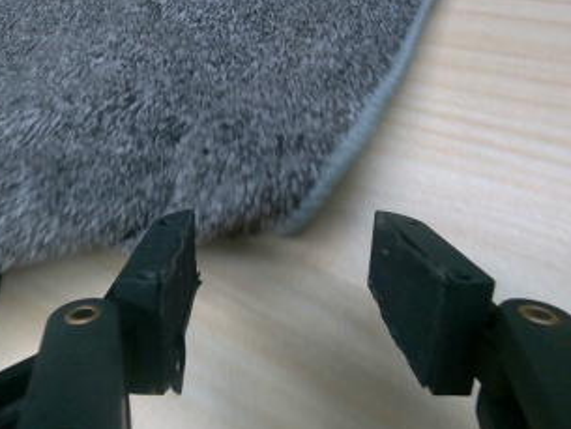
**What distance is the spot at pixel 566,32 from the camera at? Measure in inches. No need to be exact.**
approximately 6 in

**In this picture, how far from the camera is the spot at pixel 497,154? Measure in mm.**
approximately 138 mm

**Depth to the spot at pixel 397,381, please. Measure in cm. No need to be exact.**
approximately 11 cm

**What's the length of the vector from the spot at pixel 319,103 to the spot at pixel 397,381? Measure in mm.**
approximately 93 mm

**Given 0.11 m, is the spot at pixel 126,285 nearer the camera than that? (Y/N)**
Y

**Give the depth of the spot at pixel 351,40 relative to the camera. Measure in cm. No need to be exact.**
approximately 16 cm

